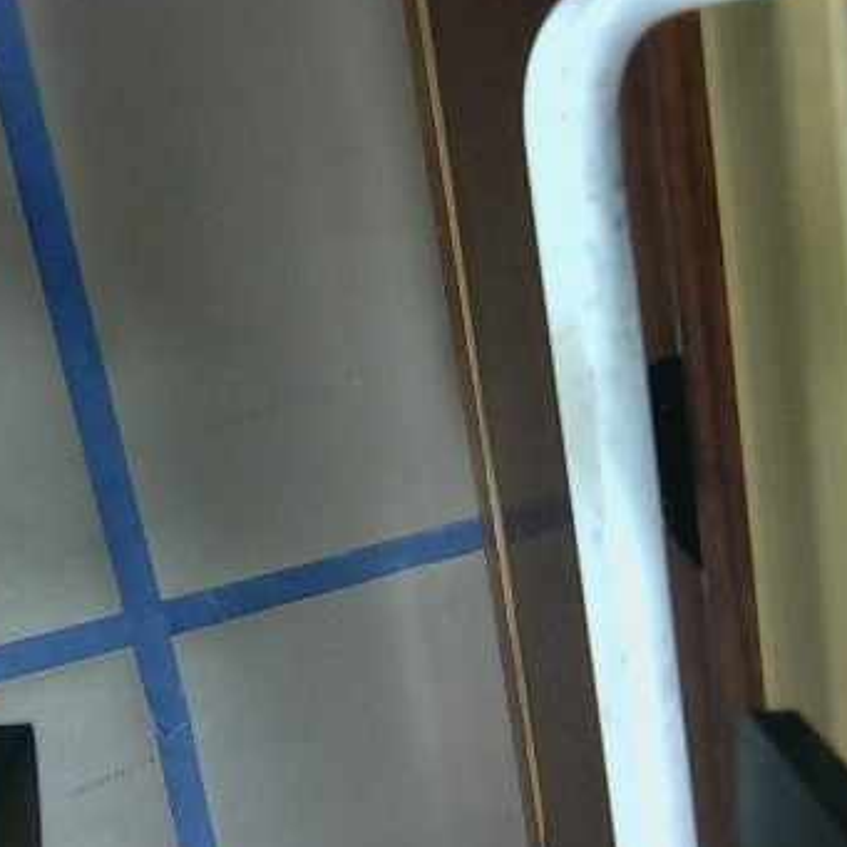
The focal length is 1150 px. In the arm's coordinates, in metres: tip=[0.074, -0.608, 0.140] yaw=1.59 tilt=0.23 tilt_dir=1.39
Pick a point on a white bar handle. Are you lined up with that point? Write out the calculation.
White bar handle: pixel (599, 478)
Going straight down, the gripper lands at: (218, 468)
Offset right in the picture ≈ 0.026 m
Offset up in the picture ≈ 0.040 m
Picture right, in the arm's axes = (cos(yaw), sin(yaw)) = (cos(1.59), sin(1.59)) = (-0.019, 1.000)
Picture up, in the arm's axes = (-sin(yaw), cos(yaw)) = (-1.000, -0.019)
Move = offset right × picture right + offset up × picture up = 0.026 × (-0.019, 1.000) + 0.040 × (-1.000, -0.019) = (-0.040, 0.025) m
New position = tip + move = (0.074, -0.608) + (-0.040, 0.025) = (0.034, -0.583) m
Length of the move = √((-0.040)² + 0.025²) = 0.047 m
Lined up (within 0.02 m)? 0.047 ≥ 0.02, so no
